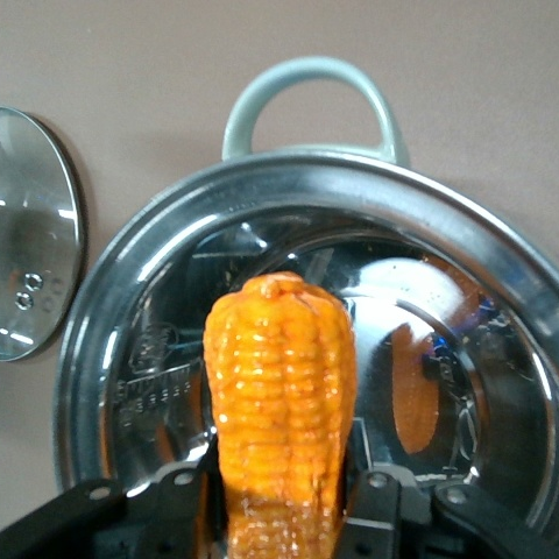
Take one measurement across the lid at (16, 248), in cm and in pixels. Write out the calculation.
Real size ~ 22.3 cm
Opposite edges: (16, 111), (16, 358)
Size in pixels = 358 - 111 = 247 px
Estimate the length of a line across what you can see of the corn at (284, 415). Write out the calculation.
Real size ~ 3.8 cm
Opposite edges: (213, 415), (352, 415)
Size in pixels = 352 - 213 = 139 px
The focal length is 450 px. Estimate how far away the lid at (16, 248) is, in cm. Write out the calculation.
Distance = focal length * real size / size in pixels = 450 * 22.3 / 247 = 40.6 cm
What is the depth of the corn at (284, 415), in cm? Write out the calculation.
Distance = focal length * real size / size in pixels = 450 * 3.8 / 139 = 12.3 cm
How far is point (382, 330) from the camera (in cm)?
25.7
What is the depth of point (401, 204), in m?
0.143
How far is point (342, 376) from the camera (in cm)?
12.2
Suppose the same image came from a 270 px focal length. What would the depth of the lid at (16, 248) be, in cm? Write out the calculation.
Distance = focal length * real size / size in pixels = 270 * 22.3 / 247 = 24.4 cm
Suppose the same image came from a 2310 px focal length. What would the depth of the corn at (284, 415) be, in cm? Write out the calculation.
Distance = focal length * real size / size in pixels = 2310 * 3.8 / 139 = 63.2 cm
